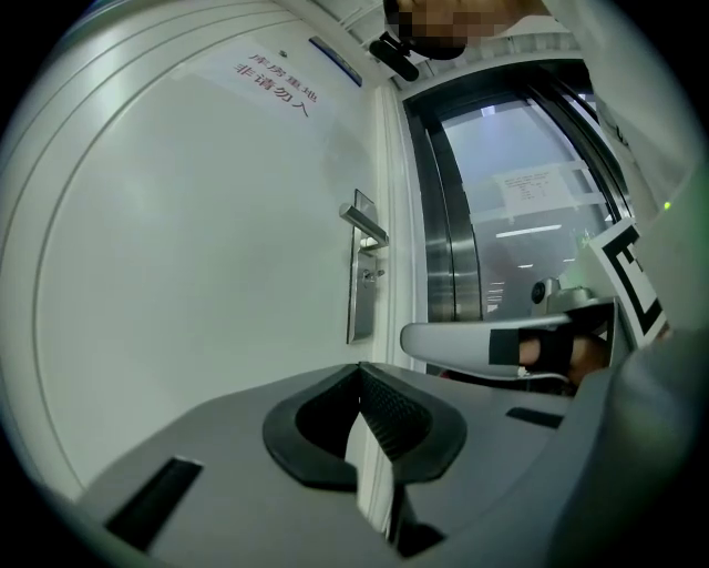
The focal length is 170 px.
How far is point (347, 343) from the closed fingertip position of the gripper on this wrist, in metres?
0.194

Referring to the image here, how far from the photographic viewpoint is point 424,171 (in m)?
0.716

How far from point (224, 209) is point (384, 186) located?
0.390m

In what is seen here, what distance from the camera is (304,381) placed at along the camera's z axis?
79 millimetres

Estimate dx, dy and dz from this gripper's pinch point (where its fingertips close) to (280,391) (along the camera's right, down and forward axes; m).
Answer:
(-0.043, -0.001, -0.042)

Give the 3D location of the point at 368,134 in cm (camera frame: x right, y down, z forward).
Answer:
(4.2, -46.8, 42.8)

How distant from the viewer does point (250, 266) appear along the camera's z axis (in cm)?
18.2

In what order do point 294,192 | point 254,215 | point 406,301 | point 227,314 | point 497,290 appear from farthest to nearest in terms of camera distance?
point 497,290
point 406,301
point 294,192
point 254,215
point 227,314

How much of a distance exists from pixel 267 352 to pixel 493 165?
1074mm

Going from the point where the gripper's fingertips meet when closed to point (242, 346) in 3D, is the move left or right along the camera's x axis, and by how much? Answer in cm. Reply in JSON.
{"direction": "left", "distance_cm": 13.7}

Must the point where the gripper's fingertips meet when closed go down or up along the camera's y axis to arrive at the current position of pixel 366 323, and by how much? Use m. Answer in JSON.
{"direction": "down", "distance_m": 0.028}

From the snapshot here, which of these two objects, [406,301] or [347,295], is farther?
[406,301]

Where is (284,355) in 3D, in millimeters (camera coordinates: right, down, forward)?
(-94, 97, 202)

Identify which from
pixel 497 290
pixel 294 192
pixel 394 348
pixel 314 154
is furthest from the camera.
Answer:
pixel 497 290

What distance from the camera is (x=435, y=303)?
0.592 metres

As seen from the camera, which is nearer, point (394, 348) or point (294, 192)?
point (294, 192)

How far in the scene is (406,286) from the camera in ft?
1.308

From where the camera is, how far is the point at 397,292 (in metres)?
0.379

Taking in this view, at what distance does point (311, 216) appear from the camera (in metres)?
0.258

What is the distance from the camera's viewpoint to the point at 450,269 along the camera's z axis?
64.2 cm

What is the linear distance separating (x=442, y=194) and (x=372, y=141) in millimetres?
460

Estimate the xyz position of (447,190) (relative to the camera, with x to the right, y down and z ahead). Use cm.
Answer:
(45.8, -45.9, 71.1)

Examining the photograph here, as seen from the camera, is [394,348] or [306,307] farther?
[394,348]

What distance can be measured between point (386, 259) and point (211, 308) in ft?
1.092

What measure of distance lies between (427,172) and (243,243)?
0.892 meters

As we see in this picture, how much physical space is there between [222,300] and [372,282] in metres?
0.270

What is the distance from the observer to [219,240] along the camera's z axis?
0.154 m
